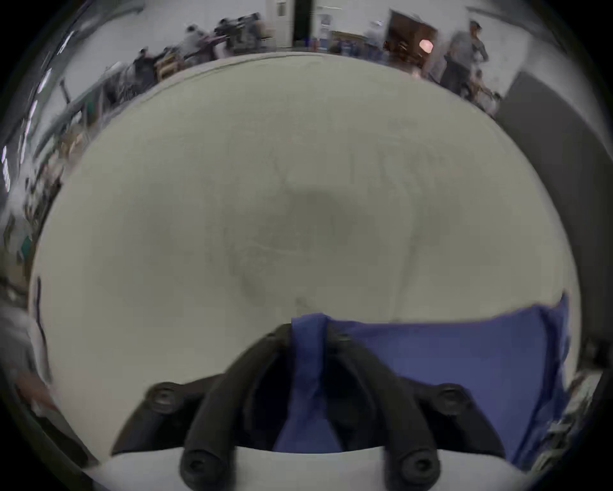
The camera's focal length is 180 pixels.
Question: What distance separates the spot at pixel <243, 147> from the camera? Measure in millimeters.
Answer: 203

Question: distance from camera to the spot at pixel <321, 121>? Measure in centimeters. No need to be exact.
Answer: 20

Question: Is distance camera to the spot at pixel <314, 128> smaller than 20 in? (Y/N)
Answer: Y

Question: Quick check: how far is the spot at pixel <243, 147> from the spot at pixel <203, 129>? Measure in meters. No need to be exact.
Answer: 0.08

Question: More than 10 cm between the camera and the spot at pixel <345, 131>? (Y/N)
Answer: Y

